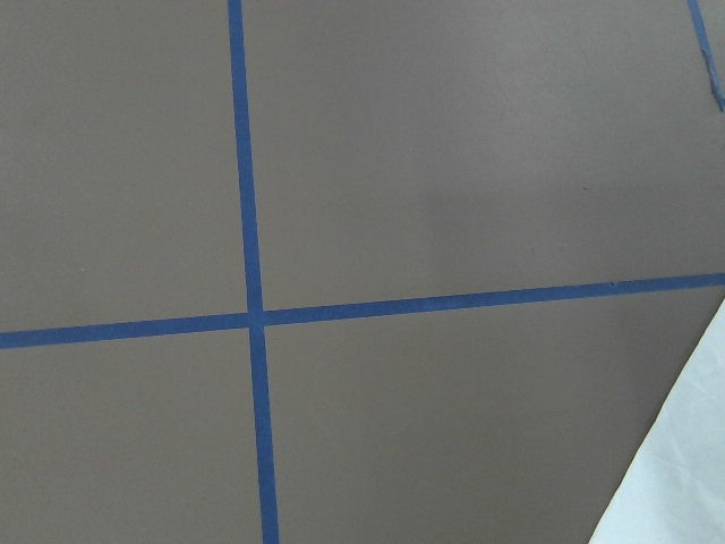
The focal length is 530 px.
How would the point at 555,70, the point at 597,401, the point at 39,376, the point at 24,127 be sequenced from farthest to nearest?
1. the point at 555,70
2. the point at 597,401
3. the point at 24,127
4. the point at 39,376

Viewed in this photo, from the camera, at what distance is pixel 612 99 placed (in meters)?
0.432

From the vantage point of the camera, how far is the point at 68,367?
1.061 feet

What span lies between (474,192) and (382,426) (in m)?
0.183

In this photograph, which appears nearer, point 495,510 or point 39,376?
point 39,376

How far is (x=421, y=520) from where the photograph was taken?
0.342 metres

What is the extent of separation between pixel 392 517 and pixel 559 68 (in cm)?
36.4

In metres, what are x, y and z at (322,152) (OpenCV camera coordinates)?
(-0.029, -0.088, 0.379)

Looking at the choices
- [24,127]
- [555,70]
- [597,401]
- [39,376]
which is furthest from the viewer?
[555,70]

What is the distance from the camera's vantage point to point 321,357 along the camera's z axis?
351mm

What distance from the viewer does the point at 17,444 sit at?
1.019 ft

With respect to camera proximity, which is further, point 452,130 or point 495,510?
point 452,130

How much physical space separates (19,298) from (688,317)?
18.53 inches

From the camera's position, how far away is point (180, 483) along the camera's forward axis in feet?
1.055

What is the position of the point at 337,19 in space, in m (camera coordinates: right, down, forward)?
(-0.020, -0.195, 0.402)

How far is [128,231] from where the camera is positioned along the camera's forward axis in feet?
1.133

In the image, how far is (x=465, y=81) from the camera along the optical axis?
411 millimetres

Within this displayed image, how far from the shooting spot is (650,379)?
1.278 ft

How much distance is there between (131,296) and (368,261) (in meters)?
0.157

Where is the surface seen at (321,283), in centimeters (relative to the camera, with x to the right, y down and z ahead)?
(-2.9, 0.6, 36.1)

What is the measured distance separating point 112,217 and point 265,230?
9.9 cm

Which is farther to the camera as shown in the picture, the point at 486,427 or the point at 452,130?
the point at 452,130

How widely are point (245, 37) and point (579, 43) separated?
27.2 cm
